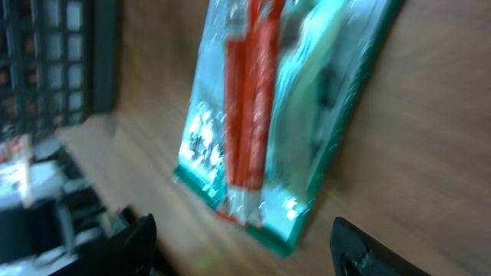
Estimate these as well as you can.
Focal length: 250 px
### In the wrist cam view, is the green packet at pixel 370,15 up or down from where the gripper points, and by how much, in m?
Up: 0.076 m.

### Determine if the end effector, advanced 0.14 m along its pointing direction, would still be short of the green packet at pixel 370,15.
No.

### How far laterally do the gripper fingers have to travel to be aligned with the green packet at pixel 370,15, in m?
Right: 0.068 m.

